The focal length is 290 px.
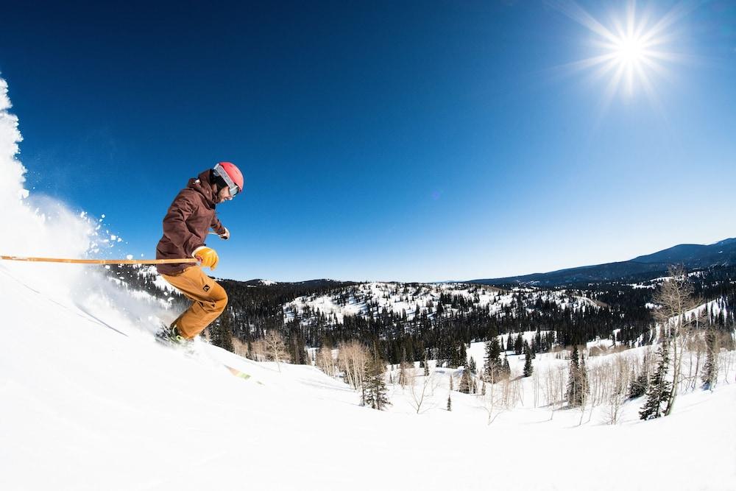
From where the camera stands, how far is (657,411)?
1063 inches

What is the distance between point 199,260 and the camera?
5316 mm

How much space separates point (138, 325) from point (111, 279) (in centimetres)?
846

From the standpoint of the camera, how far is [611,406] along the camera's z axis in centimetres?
3769

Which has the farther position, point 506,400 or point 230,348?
point 230,348

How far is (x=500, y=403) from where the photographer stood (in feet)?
167

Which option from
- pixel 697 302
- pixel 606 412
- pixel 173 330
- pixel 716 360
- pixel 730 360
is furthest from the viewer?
pixel 730 360

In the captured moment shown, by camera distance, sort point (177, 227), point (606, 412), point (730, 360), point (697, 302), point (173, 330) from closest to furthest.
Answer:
point (177, 227) < point (173, 330) < point (697, 302) < point (606, 412) < point (730, 360)

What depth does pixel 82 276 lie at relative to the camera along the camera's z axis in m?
10.4

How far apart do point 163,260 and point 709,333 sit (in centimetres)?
6744

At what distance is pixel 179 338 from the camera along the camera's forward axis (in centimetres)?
640

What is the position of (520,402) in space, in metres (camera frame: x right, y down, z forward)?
(35.74, 36.69, 68.44)

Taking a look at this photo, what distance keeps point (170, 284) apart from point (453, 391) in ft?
245

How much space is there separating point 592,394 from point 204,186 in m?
78.9

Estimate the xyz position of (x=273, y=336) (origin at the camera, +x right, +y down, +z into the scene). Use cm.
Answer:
(-1626, 1556, 5028)

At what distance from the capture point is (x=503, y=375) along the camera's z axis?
6278 cm

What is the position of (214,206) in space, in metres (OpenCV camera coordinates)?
(-2.96, -0.75, 5.63)

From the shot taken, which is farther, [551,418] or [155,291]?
[155,291]

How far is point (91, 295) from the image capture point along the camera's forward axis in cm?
917

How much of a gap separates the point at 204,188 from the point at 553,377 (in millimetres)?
87659

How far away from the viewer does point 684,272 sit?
773 inches

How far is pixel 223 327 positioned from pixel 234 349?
5.70 metres

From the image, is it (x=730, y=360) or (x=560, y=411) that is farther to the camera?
(x=730, y=360)
